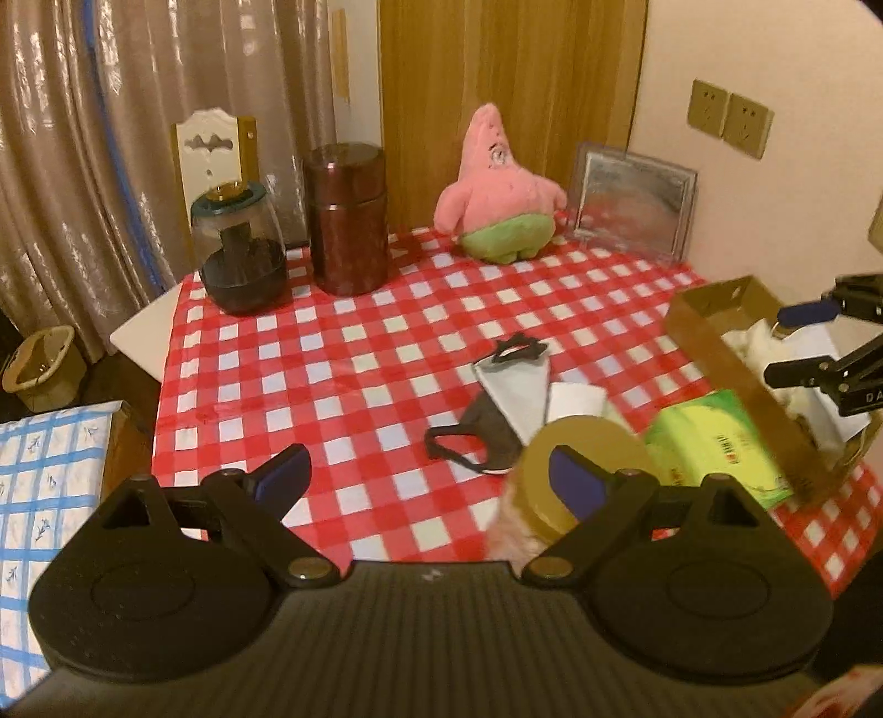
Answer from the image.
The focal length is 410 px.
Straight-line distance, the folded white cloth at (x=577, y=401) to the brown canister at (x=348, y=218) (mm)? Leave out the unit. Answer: 338
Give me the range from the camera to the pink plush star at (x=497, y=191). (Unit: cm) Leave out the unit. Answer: 53.7
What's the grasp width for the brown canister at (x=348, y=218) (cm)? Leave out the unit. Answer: 10.2
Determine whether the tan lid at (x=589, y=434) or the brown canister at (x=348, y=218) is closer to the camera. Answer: tan lid
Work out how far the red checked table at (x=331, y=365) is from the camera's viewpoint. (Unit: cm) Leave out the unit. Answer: 46.0
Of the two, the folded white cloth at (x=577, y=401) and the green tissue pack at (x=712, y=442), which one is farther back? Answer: folded white cloth
